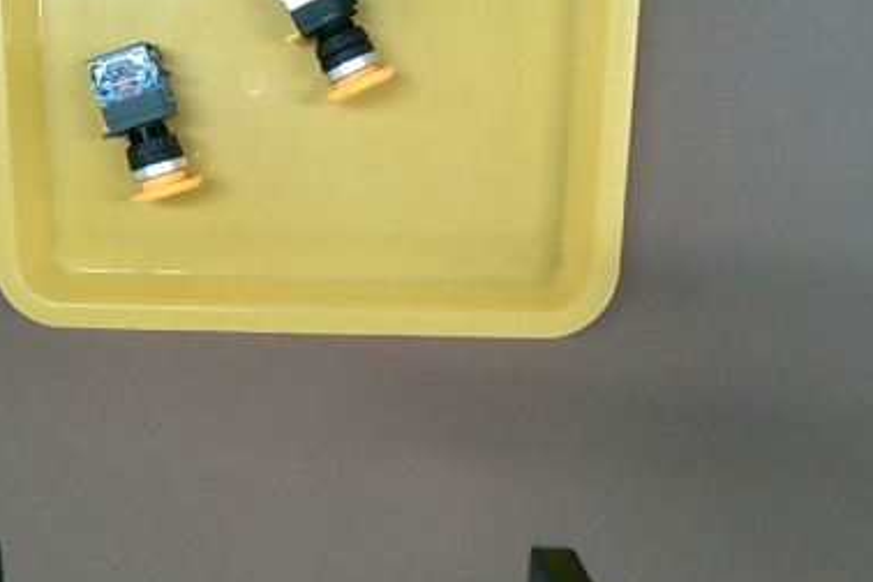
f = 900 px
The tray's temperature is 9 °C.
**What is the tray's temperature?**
The tray's temperature is 9 °C.

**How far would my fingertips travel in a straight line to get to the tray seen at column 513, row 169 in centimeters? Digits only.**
35.2

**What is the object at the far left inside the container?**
It looks like a push-button switch with a mushroom-shaped cap.

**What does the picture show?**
Two push-button switches with orange caps lie in a yellow tray on a grey-brown surface.

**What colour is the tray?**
The tray is yellow.

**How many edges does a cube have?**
Twelve edges

